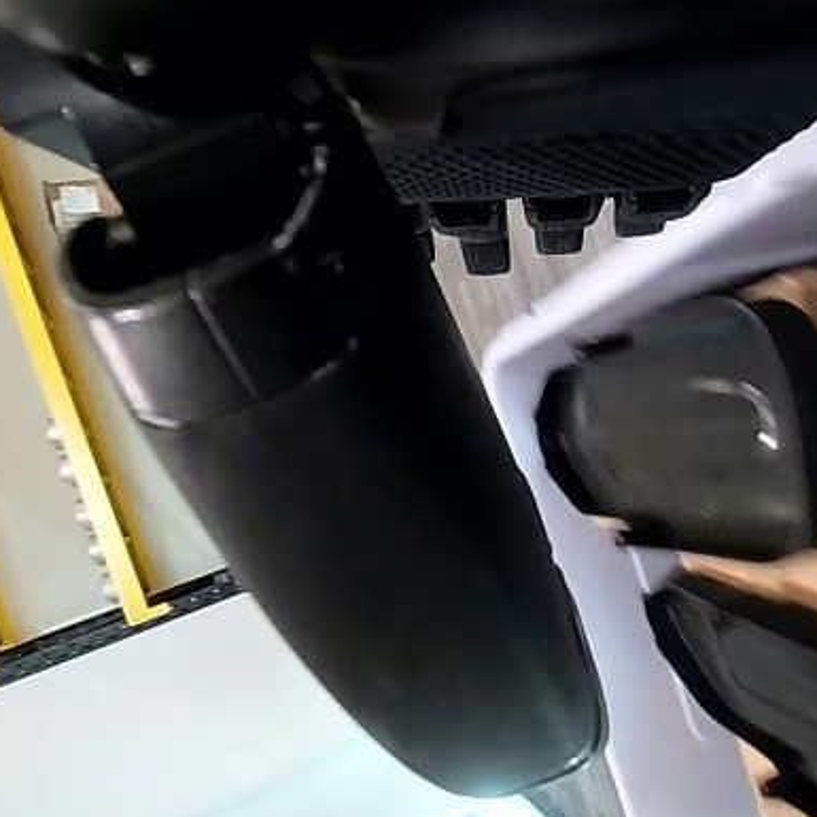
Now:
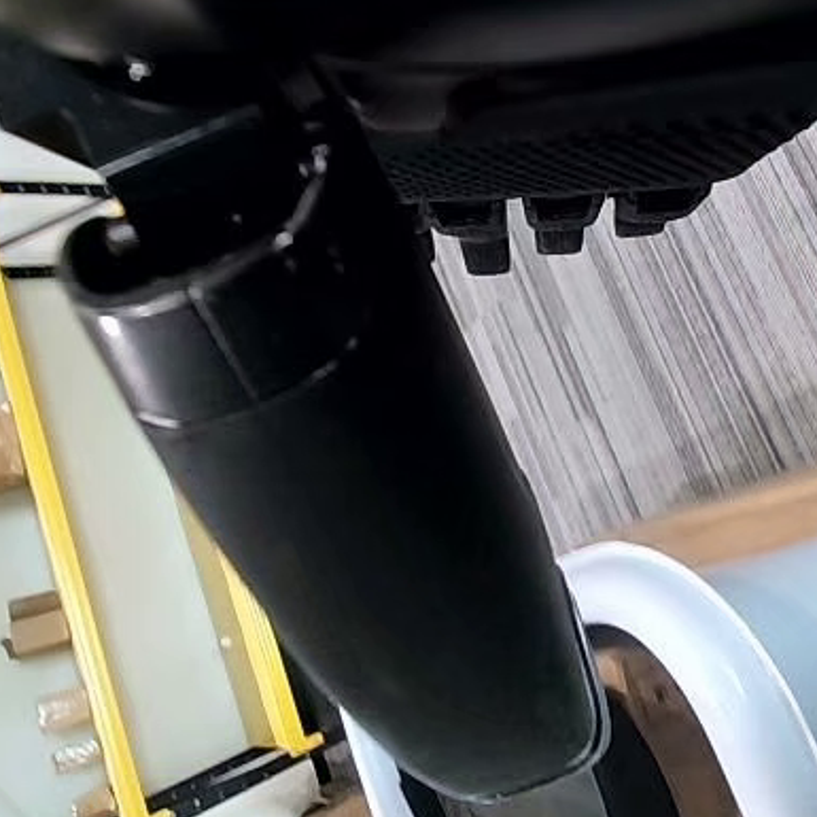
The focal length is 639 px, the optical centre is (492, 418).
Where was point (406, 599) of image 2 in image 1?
on the gripper
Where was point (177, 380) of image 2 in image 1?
on the gripper
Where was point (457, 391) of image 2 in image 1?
on the gripper
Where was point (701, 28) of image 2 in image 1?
on the gripper
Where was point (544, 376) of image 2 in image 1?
hidden
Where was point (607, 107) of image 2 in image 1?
on the gripper
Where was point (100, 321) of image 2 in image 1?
on the gripper
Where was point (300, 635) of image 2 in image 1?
on the gripper
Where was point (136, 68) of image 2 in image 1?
on the gripper
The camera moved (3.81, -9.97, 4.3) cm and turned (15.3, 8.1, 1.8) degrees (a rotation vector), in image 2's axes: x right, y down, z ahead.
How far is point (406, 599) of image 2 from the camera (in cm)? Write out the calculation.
Match in image 1: it moves with the camera, so can't triangulate
Depth by eye ≈ 7.3 cm
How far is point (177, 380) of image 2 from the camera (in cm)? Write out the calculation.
Match in image 1: it moves with the camera, so can't triangulate
Depth by eye ≈ 5.5 cm
